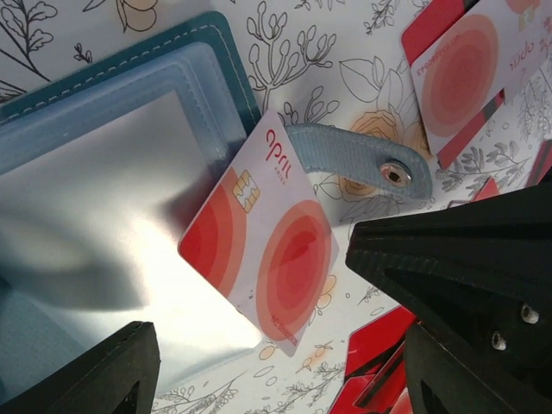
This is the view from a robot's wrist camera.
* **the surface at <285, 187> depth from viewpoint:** 0.127 m
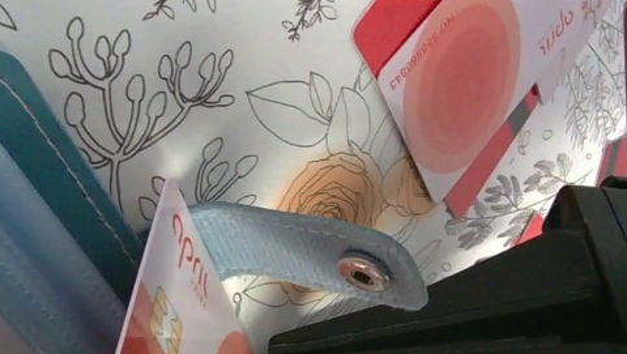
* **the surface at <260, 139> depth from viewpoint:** 0.123 m
